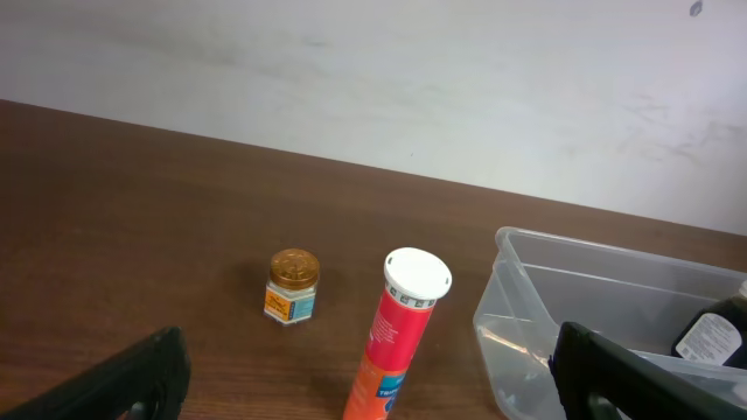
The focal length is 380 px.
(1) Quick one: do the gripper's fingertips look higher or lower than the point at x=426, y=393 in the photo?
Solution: Higher.
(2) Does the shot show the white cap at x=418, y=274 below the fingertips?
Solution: No.
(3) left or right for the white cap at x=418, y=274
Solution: Right.
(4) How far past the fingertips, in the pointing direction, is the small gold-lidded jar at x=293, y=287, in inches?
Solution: 7 inches.
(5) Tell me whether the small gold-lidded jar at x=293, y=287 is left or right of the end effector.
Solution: Left.
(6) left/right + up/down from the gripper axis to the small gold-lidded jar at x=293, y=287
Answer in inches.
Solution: Left by 2 inches and down by 4 inches.
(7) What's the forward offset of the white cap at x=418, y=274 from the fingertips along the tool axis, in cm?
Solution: 8 centimetres.
